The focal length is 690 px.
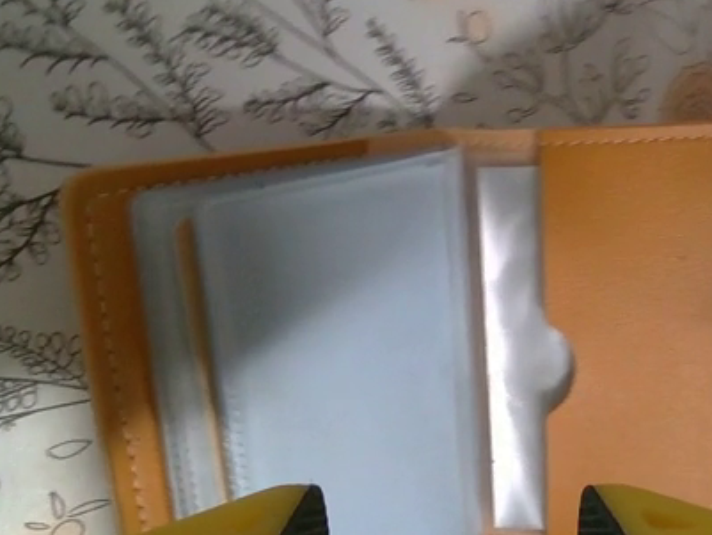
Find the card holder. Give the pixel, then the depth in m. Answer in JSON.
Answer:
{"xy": [675, 317], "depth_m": 0.139}

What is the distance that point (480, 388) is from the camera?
0.15m

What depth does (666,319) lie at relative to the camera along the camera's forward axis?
0.459ft

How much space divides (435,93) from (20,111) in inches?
3.12

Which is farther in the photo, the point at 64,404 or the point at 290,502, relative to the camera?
the point at 64,404

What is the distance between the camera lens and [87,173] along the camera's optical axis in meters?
0.12

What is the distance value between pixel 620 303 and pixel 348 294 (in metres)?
0.06

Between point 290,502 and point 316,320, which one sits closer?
point 290,502

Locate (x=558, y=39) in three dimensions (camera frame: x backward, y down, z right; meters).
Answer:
(-0.164, -0.056, 0.050)

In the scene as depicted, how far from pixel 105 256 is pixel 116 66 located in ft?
0.10

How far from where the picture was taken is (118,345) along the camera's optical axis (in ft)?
0.39

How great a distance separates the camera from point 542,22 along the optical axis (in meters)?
0.16

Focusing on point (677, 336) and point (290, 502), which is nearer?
point (290, 502)

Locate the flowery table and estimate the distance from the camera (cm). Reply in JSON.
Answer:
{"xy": [135, 13], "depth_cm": 11.9}

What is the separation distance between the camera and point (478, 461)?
159mm

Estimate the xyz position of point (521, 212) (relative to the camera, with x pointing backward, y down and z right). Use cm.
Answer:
(-14.4, -1.2, 3.5)

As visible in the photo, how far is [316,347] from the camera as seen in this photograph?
0.419 ft

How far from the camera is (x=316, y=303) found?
0.414 feet

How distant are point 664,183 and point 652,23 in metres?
0.07
